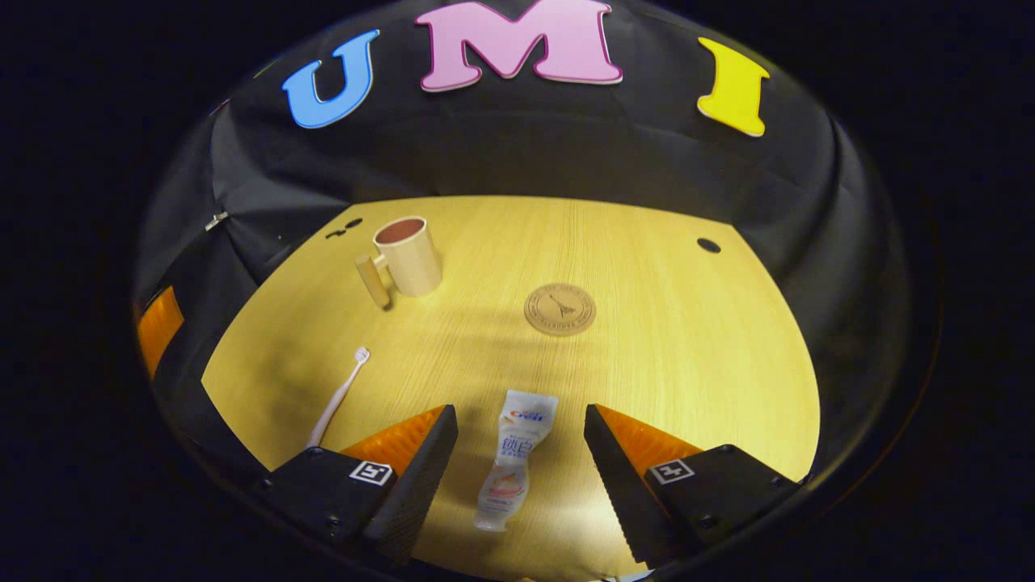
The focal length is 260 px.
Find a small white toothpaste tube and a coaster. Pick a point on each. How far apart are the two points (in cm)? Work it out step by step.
Small white toothpaste tube: at (530, 409), depth ≈ 20.6 cm
Coaster: at (559, 305), depth ≈ 32.1 cm
Difference in the image plane ≈ 10.6 cm
Depth difference = 32.1 − 20.6 = 11.5 cm
Straight-line distance = √(difference in the image plane² + depth difference²) = √(10.6² + 11.5²) = 15.6 cm
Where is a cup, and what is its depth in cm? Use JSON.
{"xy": [407, 257], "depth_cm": 30.0}
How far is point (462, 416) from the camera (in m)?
0.22
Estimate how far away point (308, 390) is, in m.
0.23
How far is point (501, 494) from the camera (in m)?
0.15
